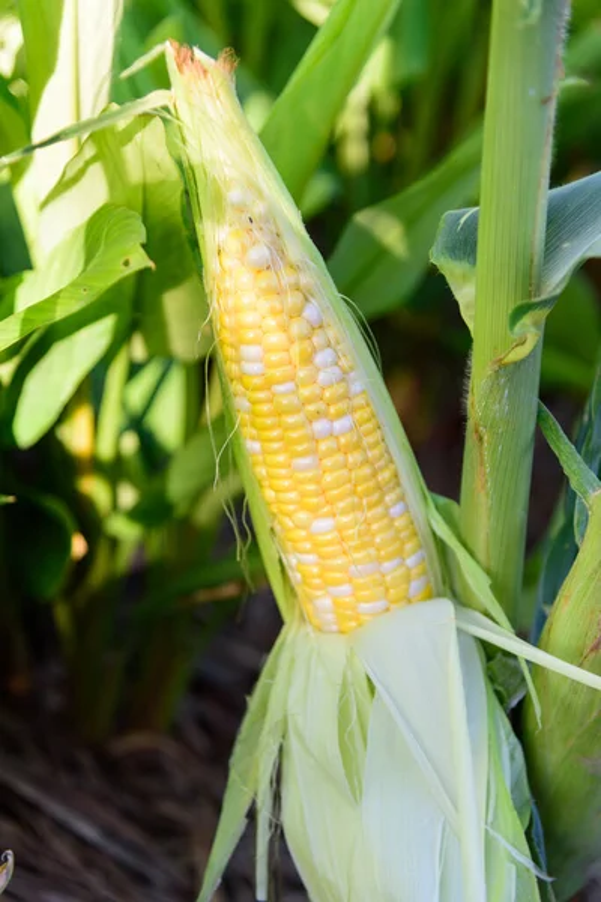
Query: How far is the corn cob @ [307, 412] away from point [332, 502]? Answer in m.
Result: 0.031 meters.
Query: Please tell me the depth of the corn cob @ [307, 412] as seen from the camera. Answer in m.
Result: 0.475 meters.
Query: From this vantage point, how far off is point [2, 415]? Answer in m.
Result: 0.547 meters.
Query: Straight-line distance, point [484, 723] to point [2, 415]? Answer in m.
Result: 0.203 meters.
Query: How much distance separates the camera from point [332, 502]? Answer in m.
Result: 0.485 meters.
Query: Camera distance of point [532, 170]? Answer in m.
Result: 0.425 meters.
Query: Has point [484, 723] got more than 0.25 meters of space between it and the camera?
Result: Yes.
